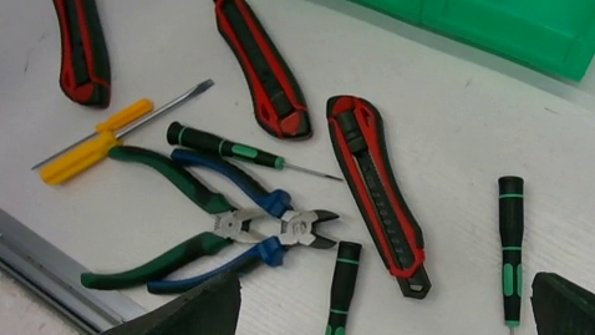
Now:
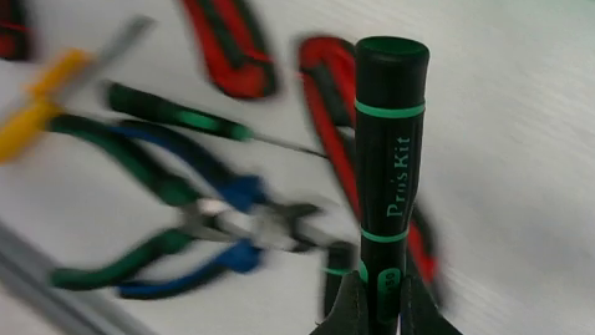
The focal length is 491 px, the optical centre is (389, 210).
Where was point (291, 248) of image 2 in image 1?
[315, 244]
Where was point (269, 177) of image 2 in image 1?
[298, 198]
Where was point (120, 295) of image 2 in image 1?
[150, 291]
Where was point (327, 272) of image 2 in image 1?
[339, 261]
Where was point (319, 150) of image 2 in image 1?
[341, 176]
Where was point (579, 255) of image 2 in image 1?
[528, 250]
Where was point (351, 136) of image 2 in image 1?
[367, 165]
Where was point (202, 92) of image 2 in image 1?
[248, 134]
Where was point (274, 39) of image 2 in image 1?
[313, 98]
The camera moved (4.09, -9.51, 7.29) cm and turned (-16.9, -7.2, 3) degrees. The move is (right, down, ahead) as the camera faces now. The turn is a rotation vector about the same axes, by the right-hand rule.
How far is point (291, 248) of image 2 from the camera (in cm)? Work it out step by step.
Same point in image 1: (315, 244)
Lens distortion: small
Without the rotation = (315, 244) rotated by (16.9, 7.2, -3) degrees = (375, 100)
Shift in y = 100 − 248 = -148 px
Pixels from centre = 100 − 210 = -110 px
Depth = (focal length × move down − pixels from centre × move ahead) / shift = (491 × (-9.51) − (-110) × 7.29) / (-148) = (-4669.41 − (-801.9)) / (-148) = -3867.51 / (-148) = 26.1 cm
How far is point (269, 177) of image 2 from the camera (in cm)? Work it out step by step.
Same point in image 1: (298, 198)
Lens distortion: small
Without the rotation = (298, 198) rotated by (16.9, 7.2, -3) degrees = (354, 52)
Shift in y = 52 − 177 = -125 px
Pixels from centre = 52 − 210 = -158 px
Depth = (focal length × move down − pixels from centre × move ahead) / shift = (491 × (-9.51) − (-158) × 7.29) / (-125) = (-4669.41 − (-1151.82)) / (-125) = -3517.59 / (-125) = 28.1 cm
